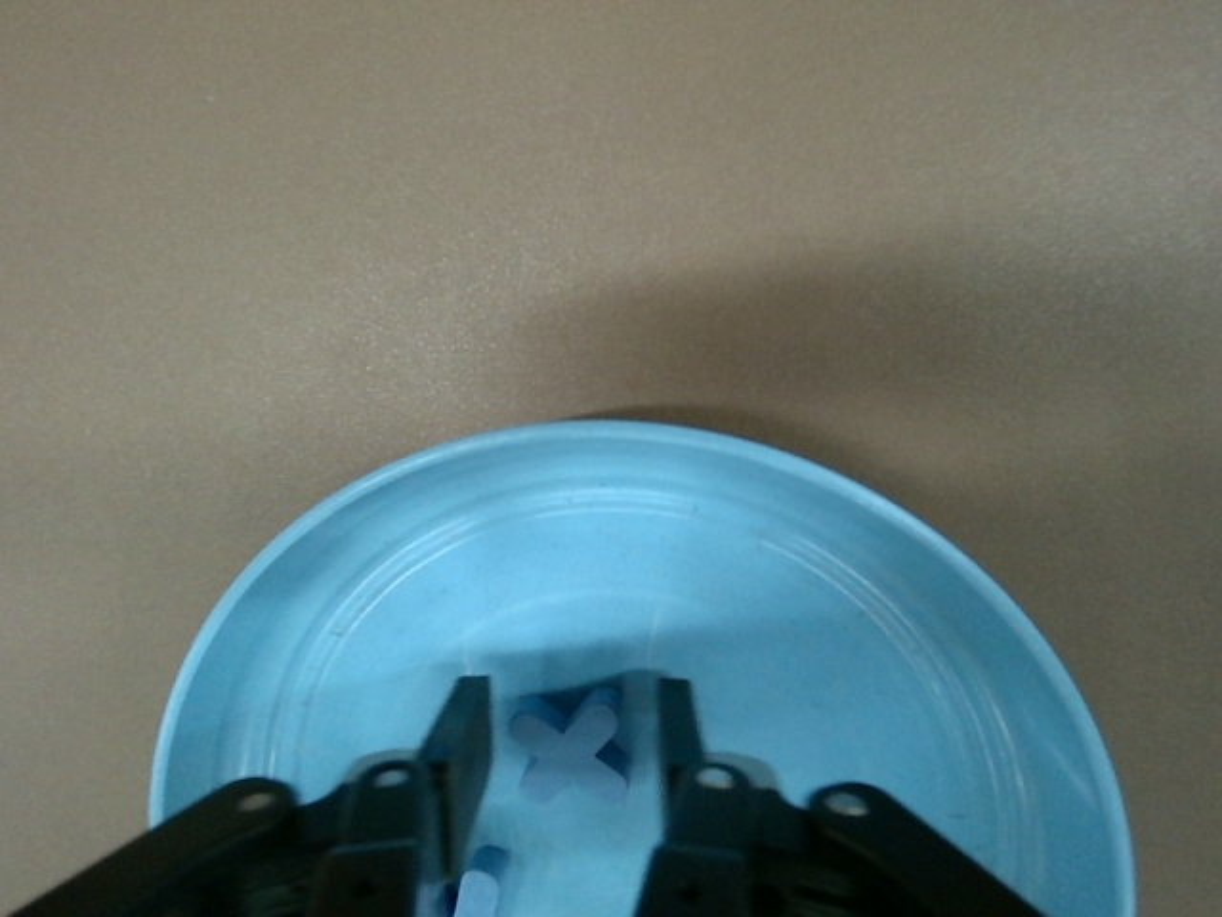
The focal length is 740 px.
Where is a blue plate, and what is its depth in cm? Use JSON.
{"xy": [558, 554], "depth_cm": 16.1}
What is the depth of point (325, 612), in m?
0.164
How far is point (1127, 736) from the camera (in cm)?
16.0
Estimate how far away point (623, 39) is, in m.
0.147
